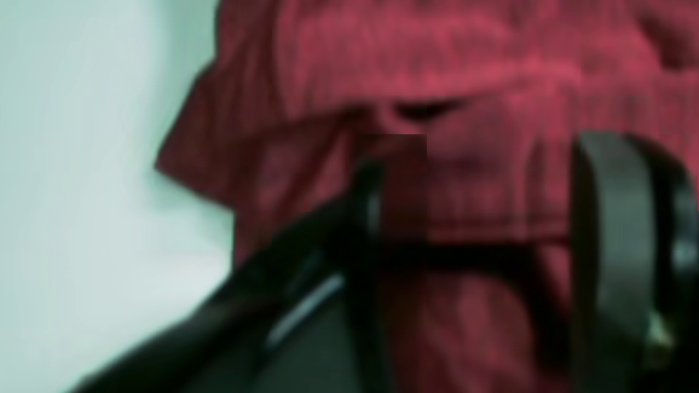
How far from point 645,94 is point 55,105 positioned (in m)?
0.155

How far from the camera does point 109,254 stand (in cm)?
18.4

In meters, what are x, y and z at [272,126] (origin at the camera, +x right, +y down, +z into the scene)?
(-0.015, -0.015, 0.151)

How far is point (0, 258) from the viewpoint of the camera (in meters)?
0.192

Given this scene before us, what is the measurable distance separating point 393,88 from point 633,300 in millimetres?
84

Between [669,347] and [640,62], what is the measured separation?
0.316 ft

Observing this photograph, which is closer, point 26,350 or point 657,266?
point 657,266

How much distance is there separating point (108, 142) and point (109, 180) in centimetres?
1.1

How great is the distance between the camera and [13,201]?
0.196m

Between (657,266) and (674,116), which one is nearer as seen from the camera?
(657,266)

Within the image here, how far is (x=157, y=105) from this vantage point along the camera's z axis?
19.3 cm

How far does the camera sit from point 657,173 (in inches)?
3.13

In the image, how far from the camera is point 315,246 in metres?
0.090

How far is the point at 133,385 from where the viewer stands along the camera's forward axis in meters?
0.068

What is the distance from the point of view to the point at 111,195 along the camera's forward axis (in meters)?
0.188

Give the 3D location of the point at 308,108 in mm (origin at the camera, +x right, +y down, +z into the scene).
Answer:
(-8, -18, 146)

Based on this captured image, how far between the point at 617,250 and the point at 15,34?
19.0 centimetres

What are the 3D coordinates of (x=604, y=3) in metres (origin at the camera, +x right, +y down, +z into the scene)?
(0.064, -0.050, 0.159)

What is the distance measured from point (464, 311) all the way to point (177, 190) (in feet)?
0.272

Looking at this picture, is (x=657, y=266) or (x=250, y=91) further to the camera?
(x=250, y=91)

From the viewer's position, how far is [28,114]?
0.668ft
